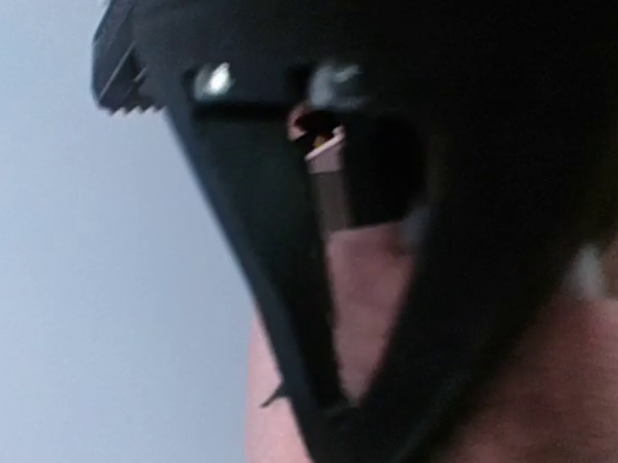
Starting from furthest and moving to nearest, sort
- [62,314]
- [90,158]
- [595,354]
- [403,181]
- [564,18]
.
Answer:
[90,158], [62,314], [403,181], [595,354], [564,18]

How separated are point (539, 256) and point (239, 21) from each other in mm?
39

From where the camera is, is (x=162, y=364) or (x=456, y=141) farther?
(x=162, y=364)

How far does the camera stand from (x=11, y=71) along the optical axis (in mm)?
389

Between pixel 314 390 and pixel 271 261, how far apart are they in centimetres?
1.9

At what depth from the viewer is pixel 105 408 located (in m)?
0.366

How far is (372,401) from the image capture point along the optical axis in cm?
5.4

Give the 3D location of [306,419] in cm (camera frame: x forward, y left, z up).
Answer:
(6.4, 0.1, -2.7)

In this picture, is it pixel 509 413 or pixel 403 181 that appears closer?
pixel 509 413

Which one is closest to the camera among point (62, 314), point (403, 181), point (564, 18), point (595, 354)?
point (564, 18)

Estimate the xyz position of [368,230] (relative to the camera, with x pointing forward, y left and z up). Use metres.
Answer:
(0.075, -0.010, 0.000)

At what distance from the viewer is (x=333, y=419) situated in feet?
0.198

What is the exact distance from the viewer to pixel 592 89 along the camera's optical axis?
2.7 centimetres

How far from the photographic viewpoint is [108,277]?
1.278ft

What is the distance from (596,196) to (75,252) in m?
0.423

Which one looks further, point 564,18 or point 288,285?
point 288,285

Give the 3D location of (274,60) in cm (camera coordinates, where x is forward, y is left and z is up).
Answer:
(4.7, 0.4, 1.8)

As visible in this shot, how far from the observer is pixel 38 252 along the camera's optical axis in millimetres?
372

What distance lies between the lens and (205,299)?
1.371 ft

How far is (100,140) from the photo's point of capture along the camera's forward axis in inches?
16.08

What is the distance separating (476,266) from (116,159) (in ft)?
1.400

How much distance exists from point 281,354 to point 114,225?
378 millimetres

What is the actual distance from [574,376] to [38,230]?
42.9cm
